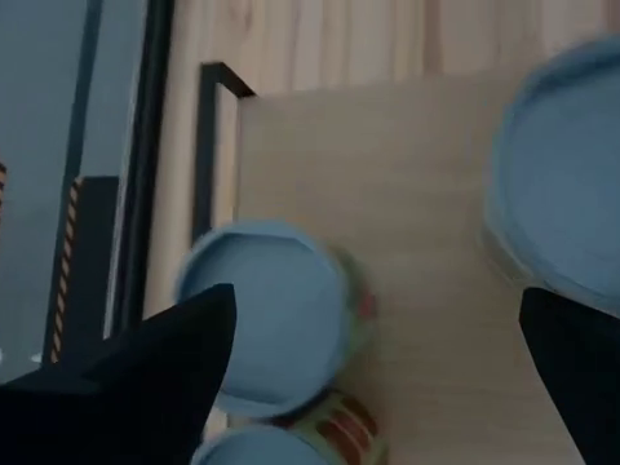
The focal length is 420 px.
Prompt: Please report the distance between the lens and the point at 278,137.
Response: Approx. 21 cm

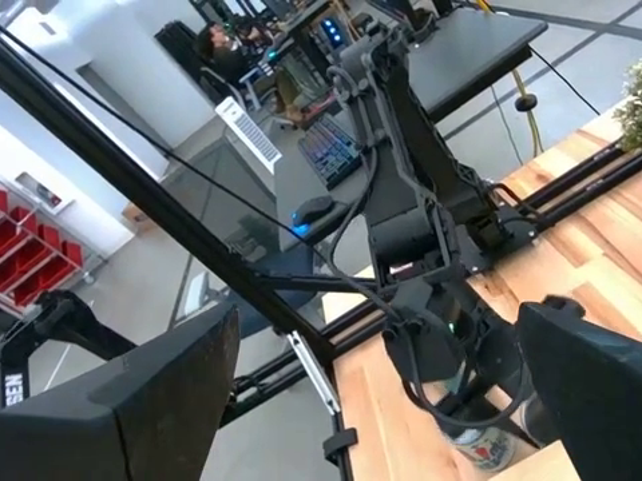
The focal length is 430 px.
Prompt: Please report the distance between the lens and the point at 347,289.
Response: Approx. 71 cm

